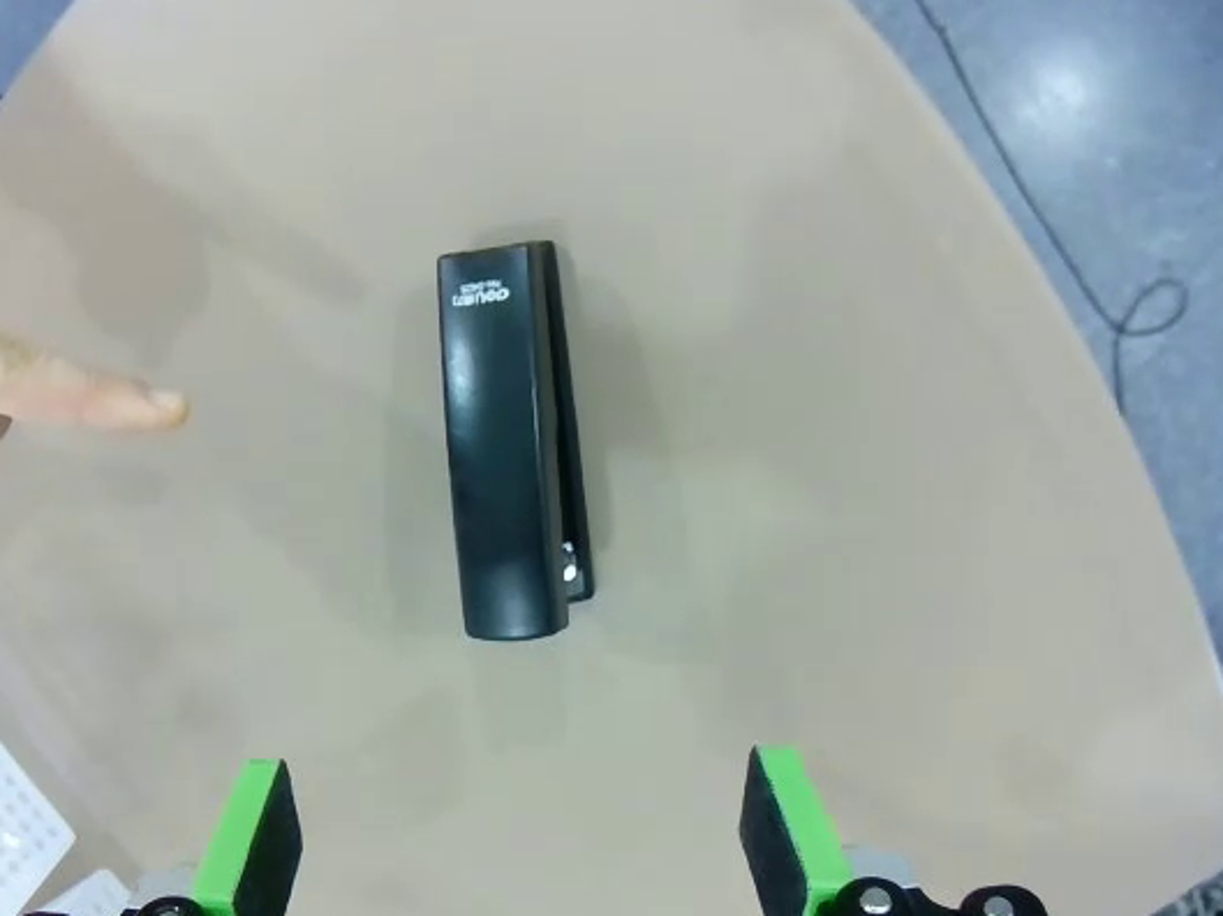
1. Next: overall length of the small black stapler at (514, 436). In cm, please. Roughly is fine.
11 centimeters
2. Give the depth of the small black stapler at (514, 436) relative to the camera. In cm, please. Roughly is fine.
23 centimeters
